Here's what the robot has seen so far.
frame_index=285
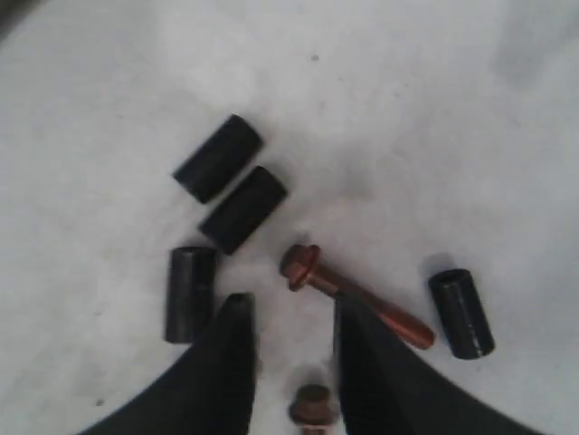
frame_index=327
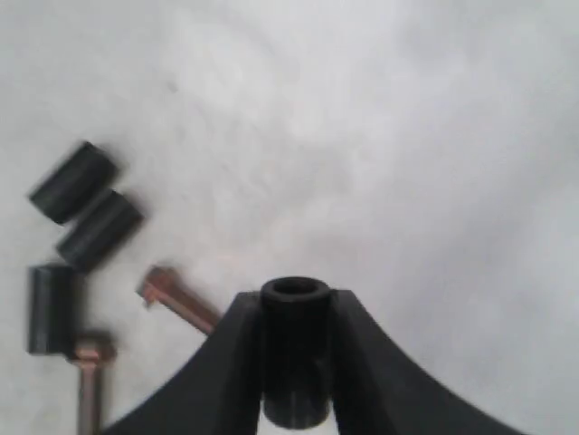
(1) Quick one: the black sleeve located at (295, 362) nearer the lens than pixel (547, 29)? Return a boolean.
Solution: true
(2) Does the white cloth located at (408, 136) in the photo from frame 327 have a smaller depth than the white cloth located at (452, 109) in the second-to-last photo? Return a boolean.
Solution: false
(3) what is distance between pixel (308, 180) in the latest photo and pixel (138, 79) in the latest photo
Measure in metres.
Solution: 0.089
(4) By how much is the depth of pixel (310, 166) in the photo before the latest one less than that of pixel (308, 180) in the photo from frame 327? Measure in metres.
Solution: 0.035
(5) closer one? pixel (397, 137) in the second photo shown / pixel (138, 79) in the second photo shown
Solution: pixel (138, 79) in the second photo shown
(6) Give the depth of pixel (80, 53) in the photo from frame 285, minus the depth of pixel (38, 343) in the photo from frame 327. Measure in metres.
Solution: -0.024
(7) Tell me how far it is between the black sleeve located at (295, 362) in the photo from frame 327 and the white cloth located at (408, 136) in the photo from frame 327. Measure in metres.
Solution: 0.154
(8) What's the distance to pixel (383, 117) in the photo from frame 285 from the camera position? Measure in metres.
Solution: 0.189
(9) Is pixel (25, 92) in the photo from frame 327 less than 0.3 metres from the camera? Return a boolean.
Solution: true
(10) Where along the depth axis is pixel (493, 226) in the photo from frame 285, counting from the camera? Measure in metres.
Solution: 0.204
